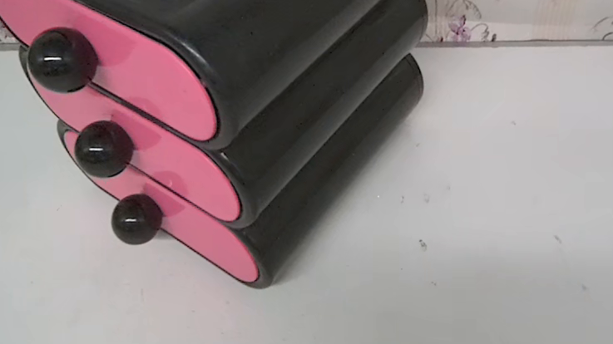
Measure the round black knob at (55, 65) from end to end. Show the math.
Actual size ≈ 3.0 cm
Endpoints: (34, 81), (88, 41)
Size in the image = sqrt((88 - 34)^2 + (81 - 41)^2) = 67 px
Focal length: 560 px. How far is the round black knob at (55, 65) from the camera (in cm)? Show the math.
Depth = focal length * actual size / size in the image = 560 * 3.0 / 67 = 25.1 cm
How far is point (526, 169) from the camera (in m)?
0.425
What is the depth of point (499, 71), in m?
0.505
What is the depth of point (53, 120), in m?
0.476
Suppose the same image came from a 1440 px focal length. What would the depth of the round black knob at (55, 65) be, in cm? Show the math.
Depth = focal length * actual size / size in the image = 1440 * 3.0 / 67 = 64.5 cm
